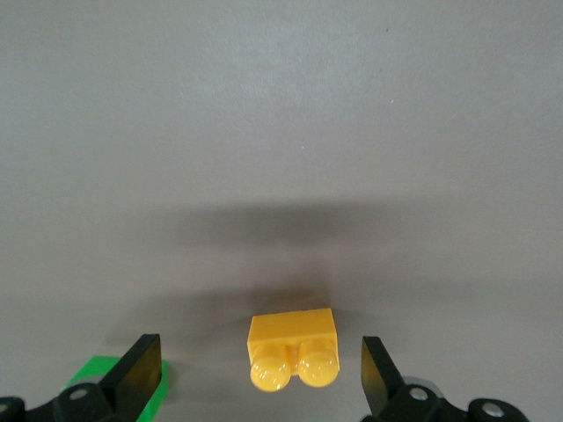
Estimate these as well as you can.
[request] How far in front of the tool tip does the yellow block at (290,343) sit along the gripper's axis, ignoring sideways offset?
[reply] 2.7 inches
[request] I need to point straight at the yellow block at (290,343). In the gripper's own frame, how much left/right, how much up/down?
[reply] Right: 0.6 inches; down: 1.3 inches
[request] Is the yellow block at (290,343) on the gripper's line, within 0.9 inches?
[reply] No
